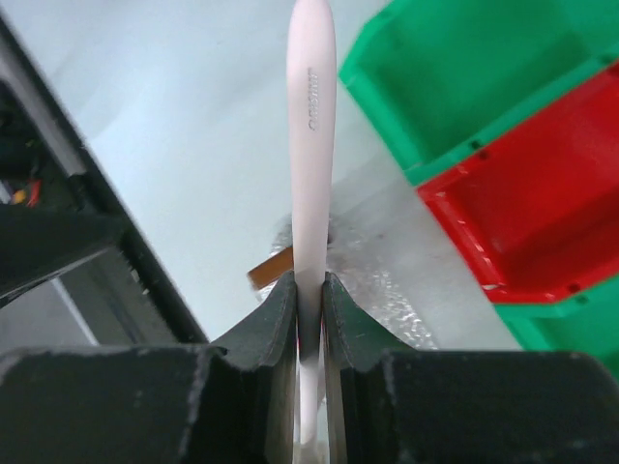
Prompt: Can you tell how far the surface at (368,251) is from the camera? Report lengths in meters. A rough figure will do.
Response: Estimated at 0.38 meters.

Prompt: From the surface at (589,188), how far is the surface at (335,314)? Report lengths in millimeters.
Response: My estimate is 322 millimeters.

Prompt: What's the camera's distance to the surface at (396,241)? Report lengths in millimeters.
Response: Roughly 373 millimeters.

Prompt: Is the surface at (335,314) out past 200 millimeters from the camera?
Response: No

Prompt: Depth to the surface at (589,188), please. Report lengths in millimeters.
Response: It's roughly 317 millimeters from the lens.

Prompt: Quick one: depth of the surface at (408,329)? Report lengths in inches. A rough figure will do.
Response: Somewhere near 15 inches.

